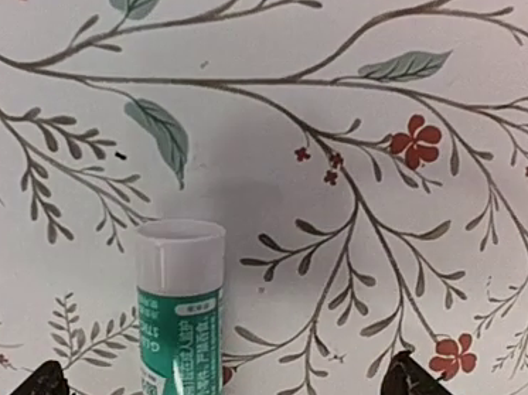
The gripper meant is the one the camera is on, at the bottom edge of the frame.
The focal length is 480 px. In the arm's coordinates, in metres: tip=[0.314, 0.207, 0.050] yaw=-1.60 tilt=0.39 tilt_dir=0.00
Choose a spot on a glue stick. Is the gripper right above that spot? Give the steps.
Glue stick: pixel (180, 254)
Where the gripper would land: (225, 333)
Gap right in the image ~ -0.010 m
Gap up in the image ~ 0.024 m
Image right, in the arm's axes = (cos(yaw), sin(yaw)) = (cos(-1.60), sin(-1.60)) = (-0.029, -1.000)
Image up, in the arm's axes = (-sin(yaw), cos(yaw)) = (1.000, -0.029)
Move = gap right * image right + gap up * image up = -0.010 * (-0.029, -1.000) + 0.024 * (1.000, -0.029) = (0.024, 0.009) m
New position = tip + move = (0.314, 0.207) + (0.024, 0.009) = (0.338, 0.216) m
Length of the move = sqrt(0.024**2 + 0.009**2) = 0.026 m
Lined up (within 0.02 m)? 0.026 >= 0.02, so no
